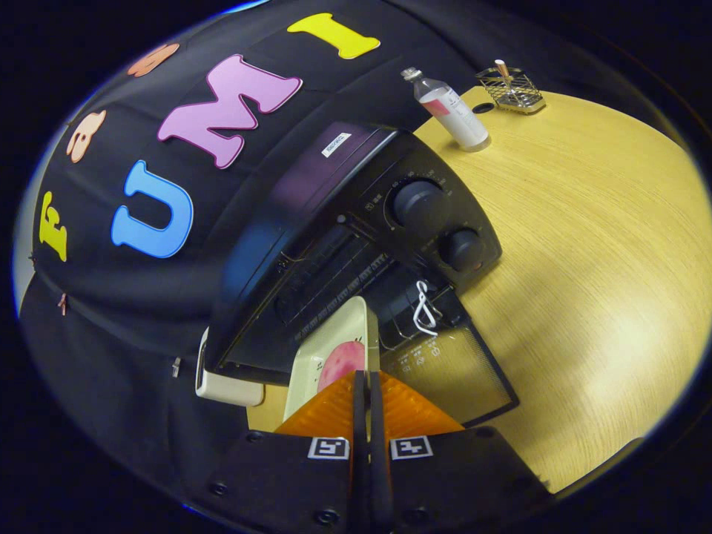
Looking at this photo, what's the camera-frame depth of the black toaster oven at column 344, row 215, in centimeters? 14.0
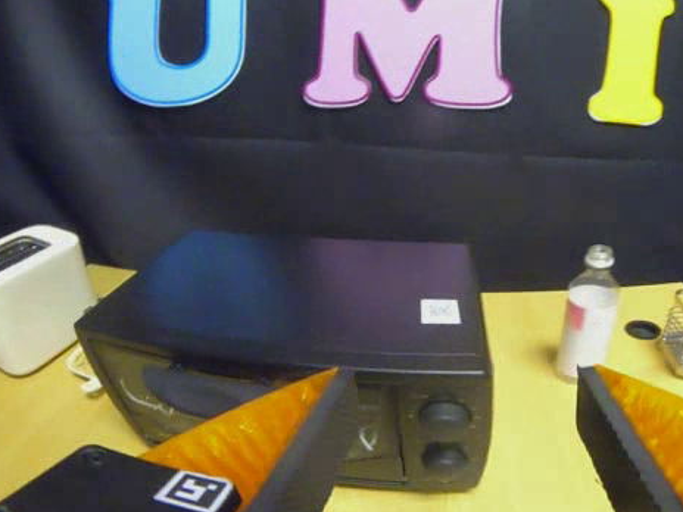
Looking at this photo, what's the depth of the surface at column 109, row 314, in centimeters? 36.1
